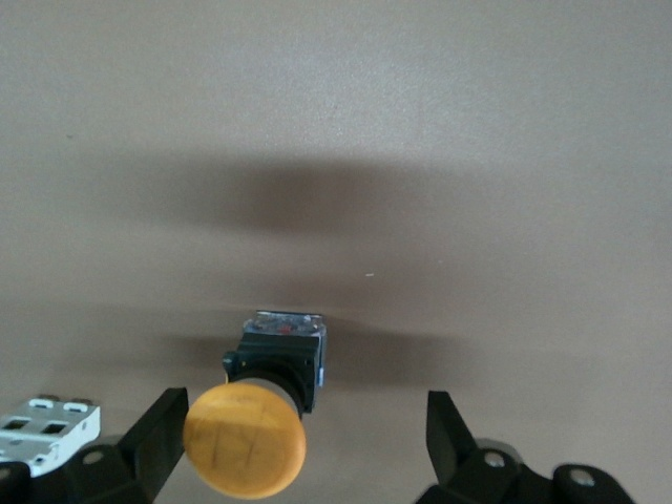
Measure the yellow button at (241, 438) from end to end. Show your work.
Real size ~ 3.8 cm
Edges: (196, 400), (291, 480)
Size in pixels = sqrt((291 - 196)**2 + (480 - 400)**2) = 124 px
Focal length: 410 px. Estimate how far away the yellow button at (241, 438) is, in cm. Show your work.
Distance from the camera = focal length * real size / size in pixels = 410 * 3.8 / 124 = 12.6 cm
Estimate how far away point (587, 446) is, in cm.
21.4
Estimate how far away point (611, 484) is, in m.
0.095
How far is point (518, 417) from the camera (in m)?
0.210
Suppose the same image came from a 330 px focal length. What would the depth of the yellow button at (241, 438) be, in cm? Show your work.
Distance from the camera = focal length * real size / size in pixels = 330 * 3.8 / 124 = 10.1 cm
